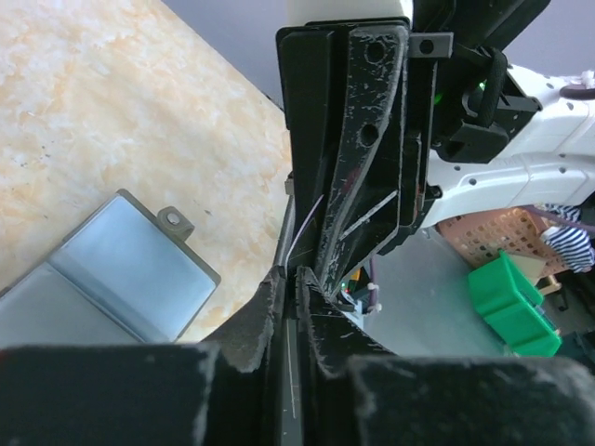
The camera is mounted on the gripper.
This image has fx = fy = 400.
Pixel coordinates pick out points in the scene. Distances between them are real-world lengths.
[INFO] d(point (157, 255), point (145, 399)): 10.5 inches
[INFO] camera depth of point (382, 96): 6.5 inches
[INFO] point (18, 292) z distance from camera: 8.8 inches
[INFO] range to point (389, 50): 6.4 inches
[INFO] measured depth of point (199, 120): 17.8 inches
